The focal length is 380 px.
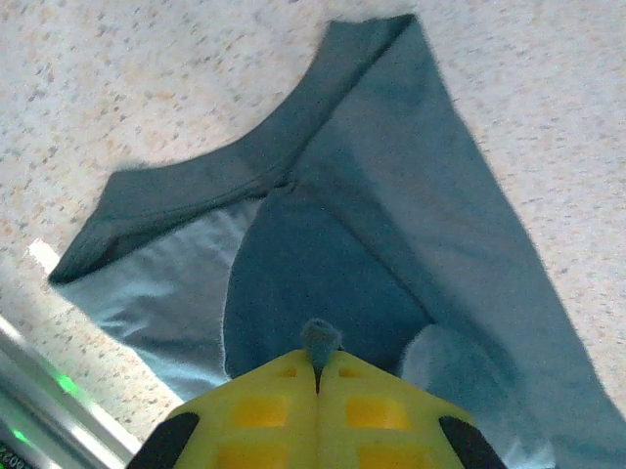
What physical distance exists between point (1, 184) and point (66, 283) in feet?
0.200

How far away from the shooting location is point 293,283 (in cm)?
21.3

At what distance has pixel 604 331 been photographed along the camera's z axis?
0.308 meters

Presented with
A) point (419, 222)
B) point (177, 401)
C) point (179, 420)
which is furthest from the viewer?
point (419, 222)

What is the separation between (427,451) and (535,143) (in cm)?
27.4

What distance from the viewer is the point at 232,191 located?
0.215 m

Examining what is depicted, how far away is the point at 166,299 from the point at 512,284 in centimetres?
23.6

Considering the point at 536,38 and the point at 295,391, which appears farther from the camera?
the point at 536,38

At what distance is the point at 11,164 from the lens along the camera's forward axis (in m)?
0.190

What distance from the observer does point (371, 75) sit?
22.5 cm

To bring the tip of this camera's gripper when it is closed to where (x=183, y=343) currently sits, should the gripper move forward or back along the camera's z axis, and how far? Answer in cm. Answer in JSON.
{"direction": "forward", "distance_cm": 11.6}

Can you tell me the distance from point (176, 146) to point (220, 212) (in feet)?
0.143

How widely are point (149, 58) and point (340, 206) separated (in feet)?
0.438

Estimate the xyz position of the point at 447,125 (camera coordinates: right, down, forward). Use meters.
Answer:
(0.088, -0.071, 0.248)

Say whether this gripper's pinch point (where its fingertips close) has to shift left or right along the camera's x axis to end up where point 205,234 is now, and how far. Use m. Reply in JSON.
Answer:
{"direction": "left", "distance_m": 0.062}

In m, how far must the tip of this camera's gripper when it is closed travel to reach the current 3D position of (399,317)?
0.153

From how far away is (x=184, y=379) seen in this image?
8.48 inches

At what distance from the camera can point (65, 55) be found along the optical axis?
0.190 metres

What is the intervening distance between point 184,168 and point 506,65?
221 mm

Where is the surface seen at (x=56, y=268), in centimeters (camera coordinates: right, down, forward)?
(-12.9, 1.7, 19.0)

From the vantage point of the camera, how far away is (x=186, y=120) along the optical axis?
209mm

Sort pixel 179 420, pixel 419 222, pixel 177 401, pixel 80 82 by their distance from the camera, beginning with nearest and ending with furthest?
1. pixel 179 420
2. pixel 80 82
3. pixel 177 401
4. pixel 419 222

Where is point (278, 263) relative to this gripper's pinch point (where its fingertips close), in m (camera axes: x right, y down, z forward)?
(-0.021, -0.018, 0.121)

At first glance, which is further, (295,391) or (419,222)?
(419,222)

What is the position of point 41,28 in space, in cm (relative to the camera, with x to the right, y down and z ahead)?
(-13.5, -10.2, 18.7)

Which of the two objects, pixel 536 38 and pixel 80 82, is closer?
pixel 80 82

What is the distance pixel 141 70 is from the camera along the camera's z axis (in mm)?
200
